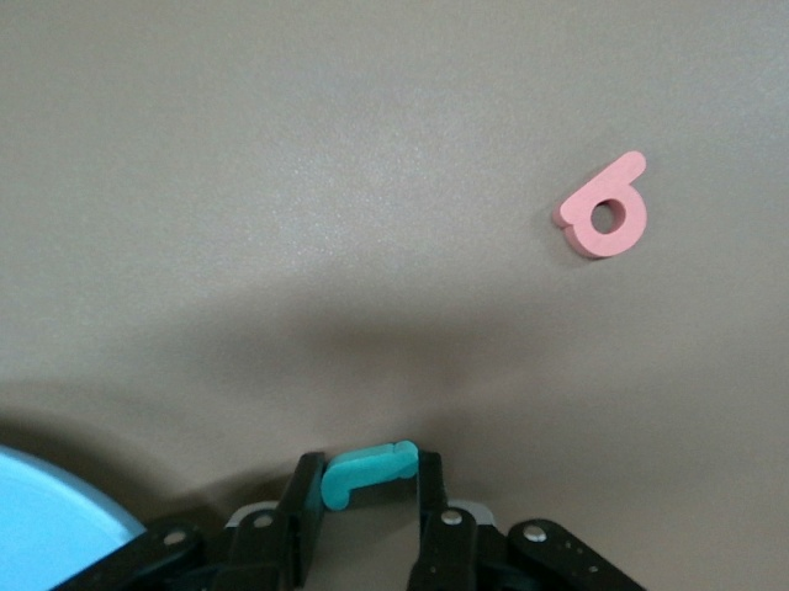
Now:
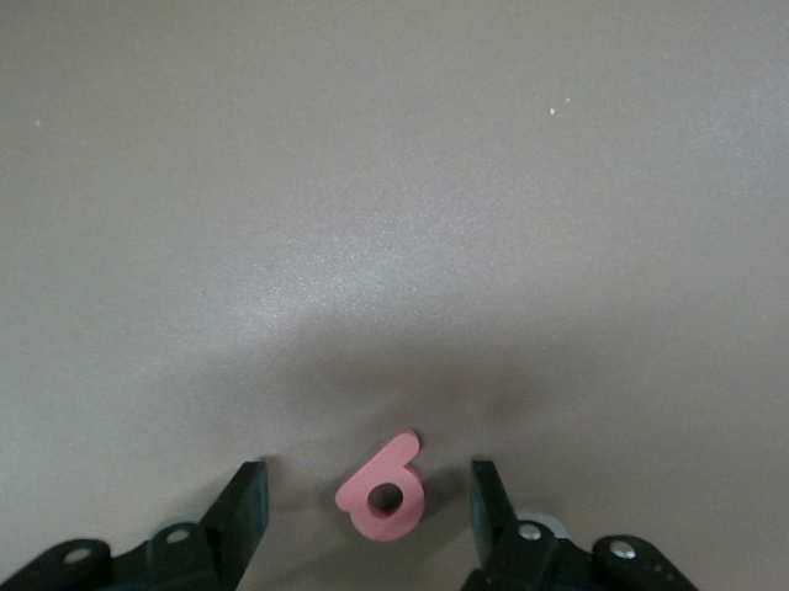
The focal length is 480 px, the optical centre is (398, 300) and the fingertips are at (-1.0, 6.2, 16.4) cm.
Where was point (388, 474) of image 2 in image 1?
[614, 190]
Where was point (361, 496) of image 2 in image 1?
[586, 210]
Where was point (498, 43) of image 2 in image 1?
out of view
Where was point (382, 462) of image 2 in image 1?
[609, 178]
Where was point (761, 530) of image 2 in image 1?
out of view
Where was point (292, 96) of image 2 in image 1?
out of view
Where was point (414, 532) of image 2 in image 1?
[635, 249]
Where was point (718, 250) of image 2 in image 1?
out of view
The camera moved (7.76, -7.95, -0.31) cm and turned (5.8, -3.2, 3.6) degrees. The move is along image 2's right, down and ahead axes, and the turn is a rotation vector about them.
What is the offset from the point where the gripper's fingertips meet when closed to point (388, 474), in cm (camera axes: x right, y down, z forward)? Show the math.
In image 1: (614, 190)
Lens distortion: small
Without the rotation = (614, 190) rotated by (-5.8, 3.2, -3.6) degrees = (637, 224)
Disparity in y = 224 - 474 = -250 px
Pixels from centre = 224 - 300 = -76 px
Depth = (focal length * move down - pixels from centre * move ahead) / disparity = (480 * (-7.95) - (-76) * (-0.31)) / (-250) = (-3816 - 23.56) / (-250) = -3839.56 / (-250) = 15.4 cm
Right of the camera = (x - centre x) * depth / focal length = (388 - 398) * 15.4 / 480 = -0.3 cm
Down from the camera = (y - centre y) * depth / focal length = (474 - 300) * 15.4 / 480 = 5.6 cm
Offset = (right, down, depth) - fingertips = (-0.3, 5.6, 15.4) - (-1.0, 6.2, 16.4) = (0.7, -0.6, -1.0) cm
Between the fingers? yes
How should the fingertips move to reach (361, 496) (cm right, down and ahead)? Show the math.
In image 1: (586, 210)
Lens distortion: small
Without the rotation = (586, 210) rotated by (-5.8, 3.2, -3.6) degrees = (610, 246)
Disparity in y = 246 - 496 = -250 px
Pixels from centre = 246 - 300 = -54 px
Depth = (focal length * move down - pixels from centre * move ahead) / disparity = (480 * (-7.95) - (-54) * (-0.31)) / (-250) = (-3816 - 16.74) / (-250) = -3832.74 / (-250) = 15.3 cm
Right of the camera = (x - centre x) * depth / focal length = (361 - 398) * 15.3 / 480 = -1.2 cm
Down from the camera = (y - centre y) * depth / focal length = (496 - 300) * 15.3 / 480 = 6.2 cm
Offset = (right, down, depth) - fingertips = (-1.2, 6.2, 15.3) - (-1.0, 6.2, 16.4) = (-0.2, 0.0, -1.1) cm
Between the fingers? yes
